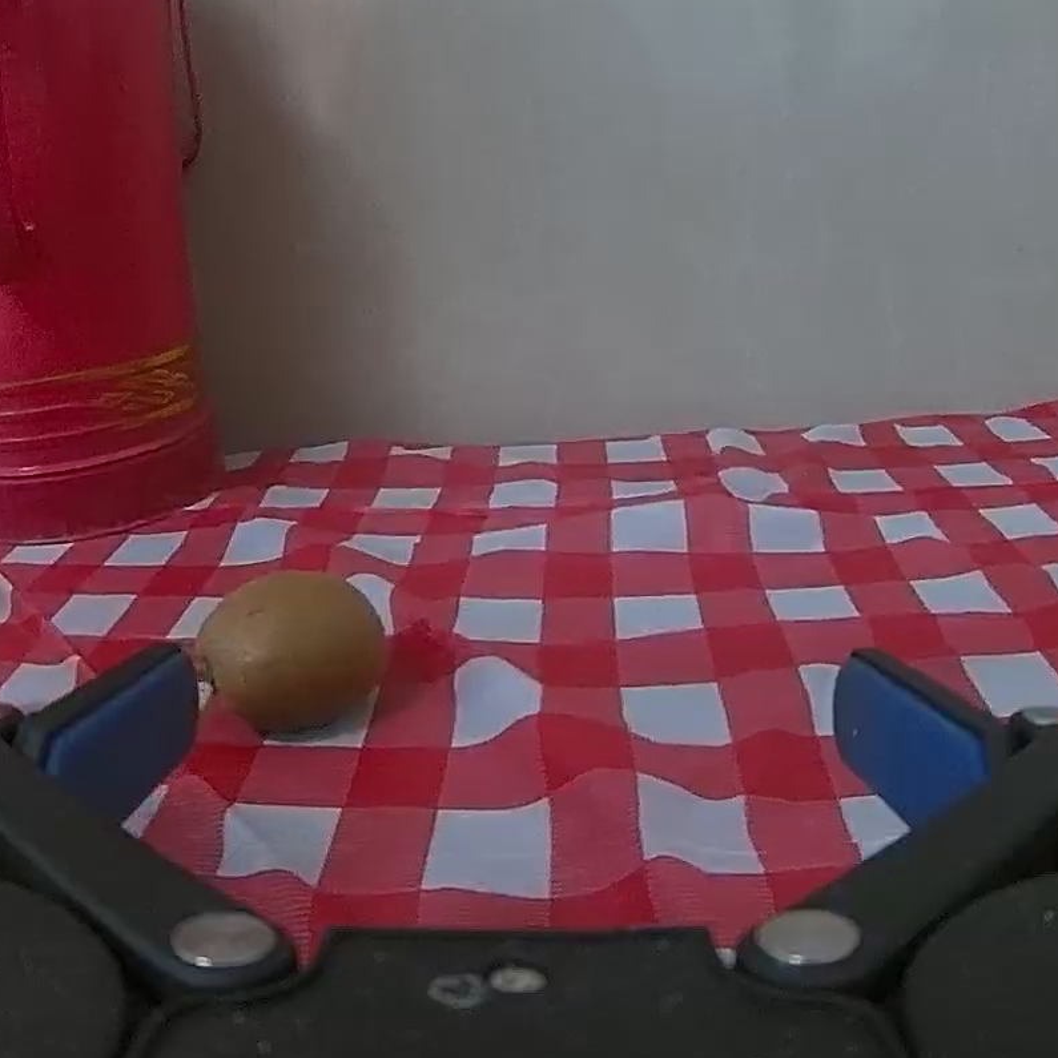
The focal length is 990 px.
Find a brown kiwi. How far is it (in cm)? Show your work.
Position in the image: (289, 650)
Edge pixels: (246, 584), (343, 714)
Apparent size = sqrt((343 - 246)^2 + (714 - 584)^2) = 162 px
Physical size: about 4.8 cm
Distance = focal length * physical size / apparent size = 990 * 4.8 / 162 = 29.3 cm
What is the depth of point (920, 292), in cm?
53.5
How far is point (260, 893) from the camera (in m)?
0.210
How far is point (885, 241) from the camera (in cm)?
52.9
